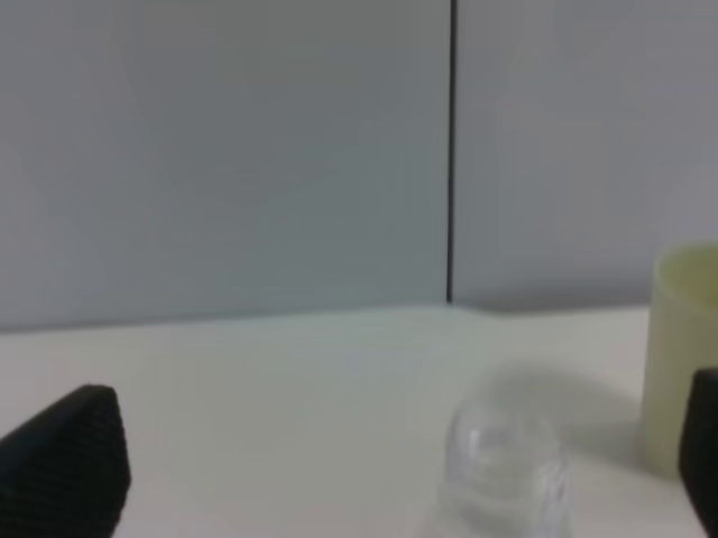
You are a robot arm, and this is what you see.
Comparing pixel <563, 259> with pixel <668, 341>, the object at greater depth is pixel <563, 259>.
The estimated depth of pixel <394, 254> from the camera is 54.1 centimeters.
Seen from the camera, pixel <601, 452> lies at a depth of 36.6 centimeters.
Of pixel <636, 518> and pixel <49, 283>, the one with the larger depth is pixel <49, 283>.
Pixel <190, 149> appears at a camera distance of 49.5 centimeters.
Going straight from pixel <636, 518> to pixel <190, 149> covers 36.6 centimeters.
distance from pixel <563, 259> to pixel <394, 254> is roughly 13.6 centimeters
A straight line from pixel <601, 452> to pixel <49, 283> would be 41.3 centimeters long.
